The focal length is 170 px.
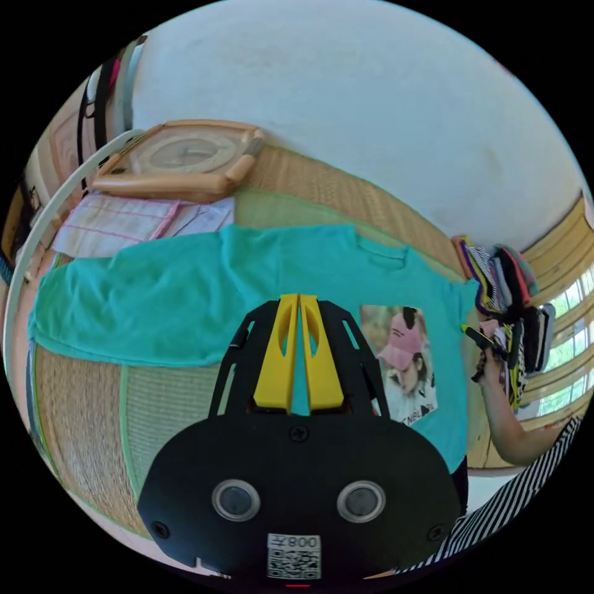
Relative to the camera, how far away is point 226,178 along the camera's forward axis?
29.0 cm

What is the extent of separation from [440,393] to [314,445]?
574mm

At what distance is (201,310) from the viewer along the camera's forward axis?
0.26 m

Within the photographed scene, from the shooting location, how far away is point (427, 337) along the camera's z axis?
0.42 metres

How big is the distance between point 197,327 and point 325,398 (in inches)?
10.00

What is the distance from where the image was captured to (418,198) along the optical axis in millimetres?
661

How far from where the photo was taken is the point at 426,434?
311mm

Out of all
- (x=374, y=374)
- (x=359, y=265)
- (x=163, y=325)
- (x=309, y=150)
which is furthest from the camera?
(x=309, y=150)

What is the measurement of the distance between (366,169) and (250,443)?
87.4 centimetres

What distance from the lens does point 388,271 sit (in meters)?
0.45

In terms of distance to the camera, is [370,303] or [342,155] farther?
[342,155]

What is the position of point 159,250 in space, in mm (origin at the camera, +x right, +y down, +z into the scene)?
(-257, -98, 249)

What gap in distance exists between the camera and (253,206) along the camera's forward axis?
0.37m

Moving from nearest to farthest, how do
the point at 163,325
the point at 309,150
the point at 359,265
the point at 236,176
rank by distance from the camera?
the point at 163,325 → the point at 236,176 → the point at 359,265 → the point at 309,150

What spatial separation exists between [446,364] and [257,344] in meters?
0.62

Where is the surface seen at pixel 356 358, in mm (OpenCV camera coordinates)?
(27, 26, 79)

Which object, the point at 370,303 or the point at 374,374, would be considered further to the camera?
the point at 370,303

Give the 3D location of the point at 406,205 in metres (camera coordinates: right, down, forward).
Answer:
(0.545, -0.504, 0.708)

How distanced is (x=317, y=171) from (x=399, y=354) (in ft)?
2.12

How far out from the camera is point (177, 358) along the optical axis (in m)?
0.22

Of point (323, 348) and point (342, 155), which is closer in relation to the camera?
point (323, 348)

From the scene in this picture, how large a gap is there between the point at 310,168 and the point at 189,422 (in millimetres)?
777

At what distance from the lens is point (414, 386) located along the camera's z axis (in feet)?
1.15
